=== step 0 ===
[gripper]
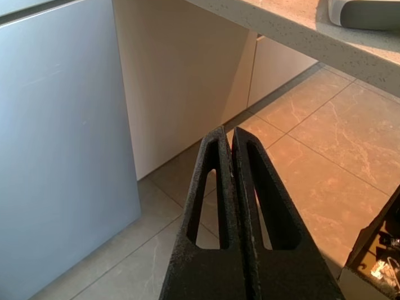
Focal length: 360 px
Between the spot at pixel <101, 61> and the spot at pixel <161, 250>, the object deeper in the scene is the spot at pixel <161, 250>.
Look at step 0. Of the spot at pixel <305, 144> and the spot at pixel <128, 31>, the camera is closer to the spot at pixel <128, 31>.
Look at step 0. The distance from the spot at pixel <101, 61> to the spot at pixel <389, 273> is 103.7 cm.
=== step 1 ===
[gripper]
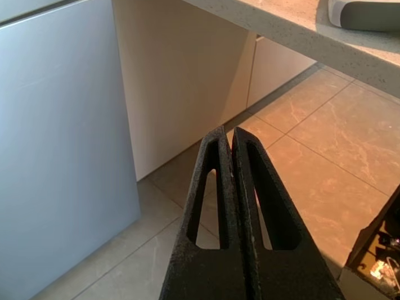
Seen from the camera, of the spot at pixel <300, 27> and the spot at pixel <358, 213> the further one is the spot at pixel <358, 213>.
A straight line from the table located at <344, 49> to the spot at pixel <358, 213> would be 96.0 cm long.
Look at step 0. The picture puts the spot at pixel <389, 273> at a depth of 111.0 cm.
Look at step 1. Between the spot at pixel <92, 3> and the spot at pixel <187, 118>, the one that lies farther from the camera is the spot at pixel <187, 118>.
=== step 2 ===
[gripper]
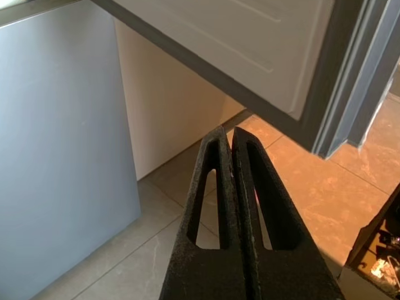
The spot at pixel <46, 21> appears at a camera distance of 64.4 cm.
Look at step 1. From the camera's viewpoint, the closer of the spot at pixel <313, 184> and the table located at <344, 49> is the table located at <344, 49>.
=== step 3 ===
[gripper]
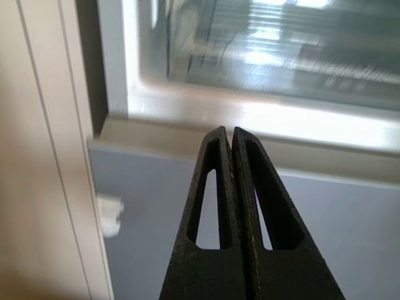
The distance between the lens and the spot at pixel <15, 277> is 90.3 cm.
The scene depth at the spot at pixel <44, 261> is 83.0 cm.
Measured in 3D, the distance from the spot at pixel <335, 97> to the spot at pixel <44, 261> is 71.9 cm.
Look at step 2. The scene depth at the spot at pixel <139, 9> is 52.4 cm.
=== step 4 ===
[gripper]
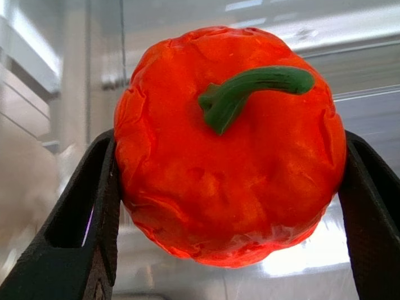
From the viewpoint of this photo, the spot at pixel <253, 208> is 9.1 cm away.
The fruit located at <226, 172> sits 9.3 cm from the camera.
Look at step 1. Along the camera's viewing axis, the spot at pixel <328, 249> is 117.4 cm out.
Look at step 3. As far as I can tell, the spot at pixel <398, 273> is 55.2 cm from the camera.
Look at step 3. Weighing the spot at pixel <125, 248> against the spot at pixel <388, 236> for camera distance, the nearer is the spot at pixel <388, 236>.
